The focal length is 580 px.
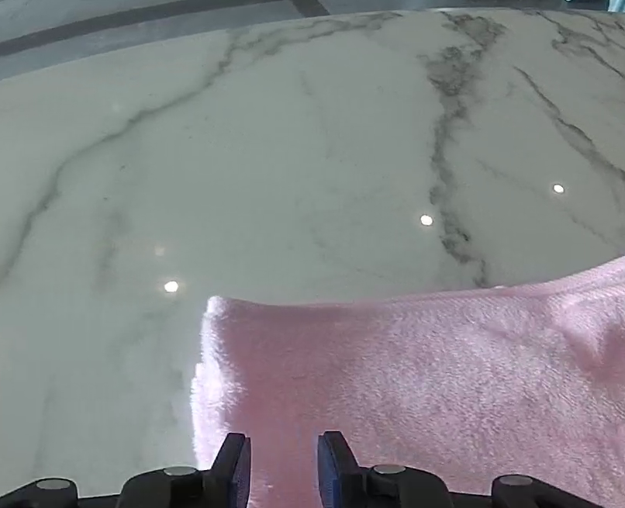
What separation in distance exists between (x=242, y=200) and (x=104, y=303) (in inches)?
3.54

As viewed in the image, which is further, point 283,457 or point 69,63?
point 69,63

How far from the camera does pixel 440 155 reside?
0.340 metres

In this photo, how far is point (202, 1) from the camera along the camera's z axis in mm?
1161

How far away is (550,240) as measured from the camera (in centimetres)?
31.1

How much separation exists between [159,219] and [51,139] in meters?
0.095

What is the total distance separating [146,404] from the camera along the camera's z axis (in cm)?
22.8

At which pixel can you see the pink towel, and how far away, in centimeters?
[508, 398], 21.7 centimeters

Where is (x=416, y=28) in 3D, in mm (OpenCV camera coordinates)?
(82, -178, 426)

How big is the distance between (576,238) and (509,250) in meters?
0.051

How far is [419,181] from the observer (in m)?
0.324

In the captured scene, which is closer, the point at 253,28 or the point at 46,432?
the point at 46,432

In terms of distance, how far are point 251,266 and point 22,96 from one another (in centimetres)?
20.1

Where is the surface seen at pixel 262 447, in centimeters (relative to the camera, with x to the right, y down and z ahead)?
(-1.7, 6.7, 19.2)

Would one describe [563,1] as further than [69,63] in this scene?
Yes

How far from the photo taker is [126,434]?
21.9cm

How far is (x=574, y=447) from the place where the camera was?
0.207m

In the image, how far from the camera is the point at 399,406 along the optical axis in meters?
0.211
